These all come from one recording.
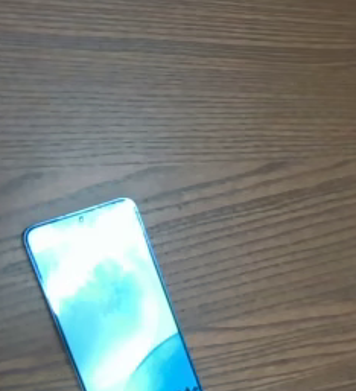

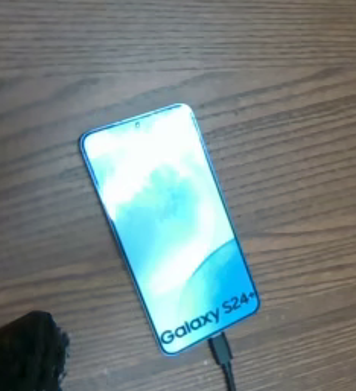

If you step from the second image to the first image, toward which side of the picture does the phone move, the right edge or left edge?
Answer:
Left edge.
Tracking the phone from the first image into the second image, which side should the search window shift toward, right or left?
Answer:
Right.
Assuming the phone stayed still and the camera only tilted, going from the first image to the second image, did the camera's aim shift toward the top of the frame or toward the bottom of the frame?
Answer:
Toward the bottom of the frame.
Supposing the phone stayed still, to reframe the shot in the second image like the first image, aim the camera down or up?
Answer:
Up.
